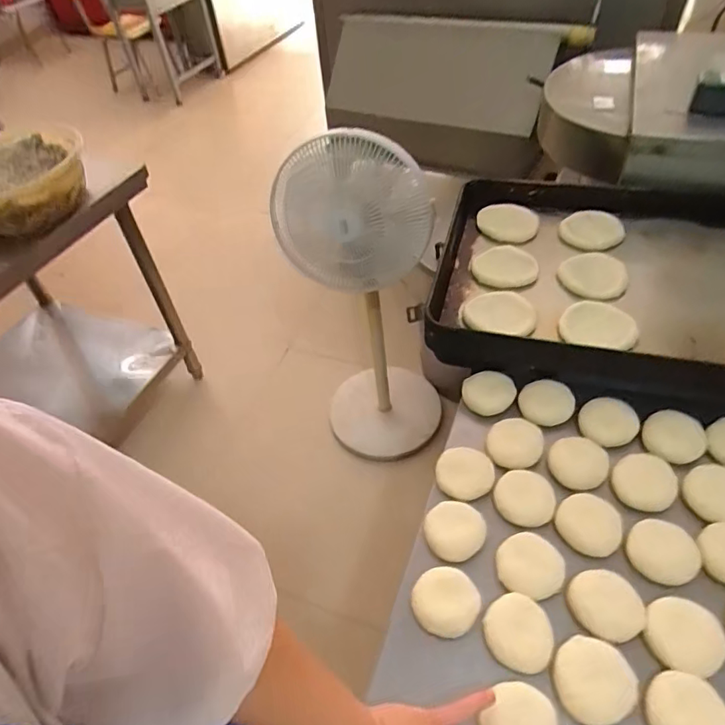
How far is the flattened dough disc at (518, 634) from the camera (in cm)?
52.0
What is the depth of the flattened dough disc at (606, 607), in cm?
53.4
